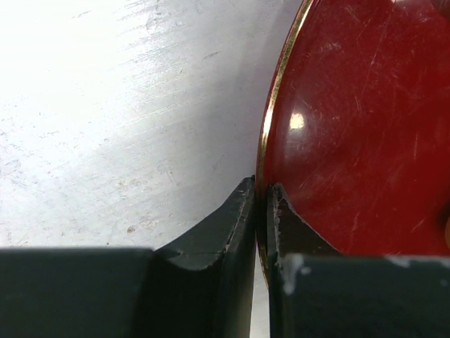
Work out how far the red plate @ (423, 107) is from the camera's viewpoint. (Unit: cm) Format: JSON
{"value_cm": 15.2}
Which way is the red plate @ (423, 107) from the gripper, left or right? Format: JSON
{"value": "right"}
